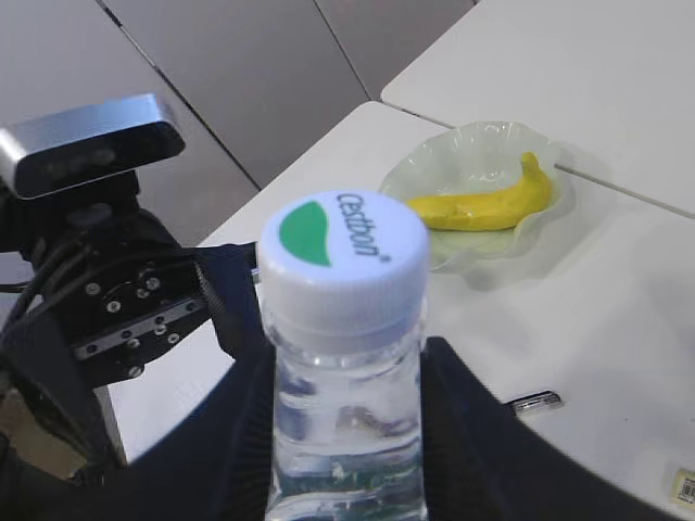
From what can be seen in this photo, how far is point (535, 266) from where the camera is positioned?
559 millimetres

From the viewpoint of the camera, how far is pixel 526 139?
62.0 centimetres

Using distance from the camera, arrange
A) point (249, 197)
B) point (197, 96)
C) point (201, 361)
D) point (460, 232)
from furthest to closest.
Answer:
point (249, 197)
point (197, 96)
point (201, 361)
point (460, 232)

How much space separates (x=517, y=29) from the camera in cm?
85.4

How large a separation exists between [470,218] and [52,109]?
986mm

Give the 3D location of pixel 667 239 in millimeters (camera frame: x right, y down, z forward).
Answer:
(299, 0, 507)

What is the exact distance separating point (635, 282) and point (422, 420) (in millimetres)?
464

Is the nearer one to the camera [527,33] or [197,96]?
[527,33]

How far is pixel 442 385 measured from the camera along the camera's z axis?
9.2 centimetres

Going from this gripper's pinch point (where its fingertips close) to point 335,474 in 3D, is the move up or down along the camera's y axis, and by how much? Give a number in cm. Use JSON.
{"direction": "down", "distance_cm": 2.7}

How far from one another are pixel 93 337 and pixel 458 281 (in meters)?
0.423

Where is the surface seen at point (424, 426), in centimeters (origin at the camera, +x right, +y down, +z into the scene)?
(1.4, 3.5, 10.1)

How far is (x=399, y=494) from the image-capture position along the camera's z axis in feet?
0.390

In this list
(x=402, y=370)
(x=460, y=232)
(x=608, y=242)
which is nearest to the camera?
(x=402, y=370)

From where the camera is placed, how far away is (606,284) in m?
0.507

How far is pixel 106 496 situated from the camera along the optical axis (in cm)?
6.4

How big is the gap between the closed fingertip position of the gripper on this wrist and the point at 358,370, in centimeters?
1.1

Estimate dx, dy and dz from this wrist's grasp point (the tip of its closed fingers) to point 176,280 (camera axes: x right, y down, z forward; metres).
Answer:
(-0.081, -0.006, 0.133)

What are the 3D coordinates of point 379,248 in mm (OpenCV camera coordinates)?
(6, 2, 102)

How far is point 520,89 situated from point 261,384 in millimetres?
747

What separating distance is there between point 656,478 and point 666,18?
58.8 cm

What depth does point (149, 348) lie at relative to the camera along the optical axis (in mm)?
254

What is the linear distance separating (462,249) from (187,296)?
406mm

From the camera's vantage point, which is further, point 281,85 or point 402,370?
point 281,85

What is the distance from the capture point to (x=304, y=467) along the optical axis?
0.395ft

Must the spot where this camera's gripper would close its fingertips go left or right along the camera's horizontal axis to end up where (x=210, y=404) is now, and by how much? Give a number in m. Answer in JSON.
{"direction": "left", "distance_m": 0.022}

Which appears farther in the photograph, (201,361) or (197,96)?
(197,96)
